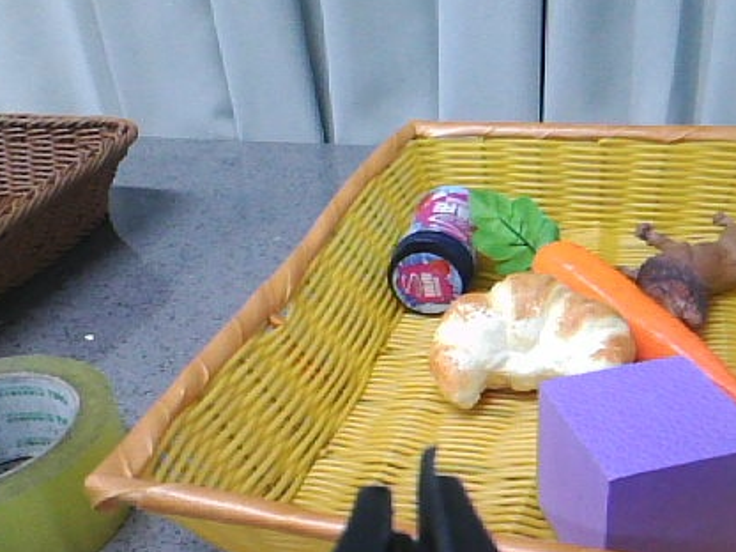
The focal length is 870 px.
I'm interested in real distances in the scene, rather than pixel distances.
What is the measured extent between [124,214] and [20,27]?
0.925 feet

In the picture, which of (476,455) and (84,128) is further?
(84,128)

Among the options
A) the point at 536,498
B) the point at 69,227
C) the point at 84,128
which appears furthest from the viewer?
the point at 84,128

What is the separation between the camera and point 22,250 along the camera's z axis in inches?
22.14

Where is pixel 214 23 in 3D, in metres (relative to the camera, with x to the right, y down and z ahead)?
(-0.134, -0.220, 0.781)

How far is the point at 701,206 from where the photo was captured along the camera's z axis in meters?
0.556

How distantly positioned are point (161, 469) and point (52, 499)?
59mm

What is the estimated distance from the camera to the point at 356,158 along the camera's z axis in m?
0.769

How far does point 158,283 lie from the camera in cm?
58.4

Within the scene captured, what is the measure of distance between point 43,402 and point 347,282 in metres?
0.165

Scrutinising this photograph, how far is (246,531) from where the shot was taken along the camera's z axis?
284mm

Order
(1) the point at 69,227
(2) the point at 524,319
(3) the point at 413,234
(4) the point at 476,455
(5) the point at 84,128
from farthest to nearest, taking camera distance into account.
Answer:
(5) the point at 84,128
(1) the point at 69,227
(3) the point at 413,234
(2) the point at 524,319
(4) the point at 476,455

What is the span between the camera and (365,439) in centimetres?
40.6

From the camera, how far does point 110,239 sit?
25.50 inches

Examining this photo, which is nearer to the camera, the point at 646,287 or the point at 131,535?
the point at 131,535

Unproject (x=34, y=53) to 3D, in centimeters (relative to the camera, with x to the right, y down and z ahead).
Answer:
(-31.9, -21.2, 86.2)

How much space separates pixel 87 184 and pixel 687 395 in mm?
446

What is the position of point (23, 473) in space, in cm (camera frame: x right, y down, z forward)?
(-13.4, 7.7, 34.4)

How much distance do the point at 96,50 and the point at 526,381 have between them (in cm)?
59.1

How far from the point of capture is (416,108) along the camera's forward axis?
77.9cm

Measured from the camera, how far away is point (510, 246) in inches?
19.61

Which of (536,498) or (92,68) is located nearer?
(536,498)

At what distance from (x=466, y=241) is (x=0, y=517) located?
0.273 meters
